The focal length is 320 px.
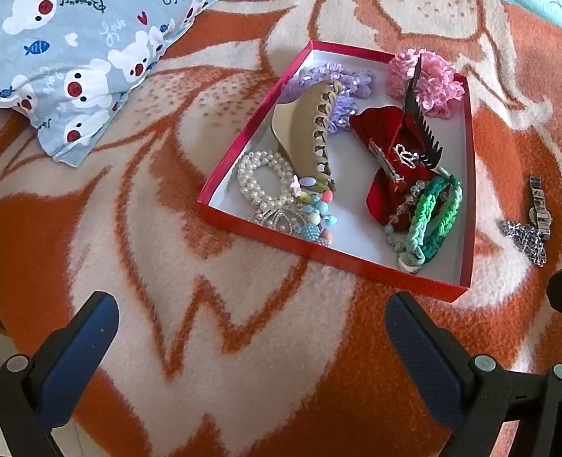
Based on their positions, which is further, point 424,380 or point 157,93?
point 157,93

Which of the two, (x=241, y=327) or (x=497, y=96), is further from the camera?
(x=497, y=96)

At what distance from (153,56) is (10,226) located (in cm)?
30.6

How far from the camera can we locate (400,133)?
28.0cm

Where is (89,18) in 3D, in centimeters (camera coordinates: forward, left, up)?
(27.5, 22.6, 25.0)

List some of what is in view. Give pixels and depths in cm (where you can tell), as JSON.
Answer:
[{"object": "white pearl bracelet", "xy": [263, 177]}, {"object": "shallow red cardboard box", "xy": [467, 183], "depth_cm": 25.4}, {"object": "orange-and-white woven blanket", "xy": [293, 408], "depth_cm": 18.8}]

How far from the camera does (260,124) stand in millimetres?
306

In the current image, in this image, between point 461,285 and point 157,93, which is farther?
point 157,93

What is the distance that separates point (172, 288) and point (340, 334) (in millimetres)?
126

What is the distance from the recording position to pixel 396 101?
334 mm

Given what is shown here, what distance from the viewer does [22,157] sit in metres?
0.327

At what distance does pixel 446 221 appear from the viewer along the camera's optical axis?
8.89 inches

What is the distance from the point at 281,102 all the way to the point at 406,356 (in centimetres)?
29.0

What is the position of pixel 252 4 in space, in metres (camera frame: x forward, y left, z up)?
(0.473, 0.043, 0.395)

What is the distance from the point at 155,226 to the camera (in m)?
0.261

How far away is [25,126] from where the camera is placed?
1.210 feet

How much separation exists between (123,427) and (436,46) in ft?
1.971

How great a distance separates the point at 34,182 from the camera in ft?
0.985
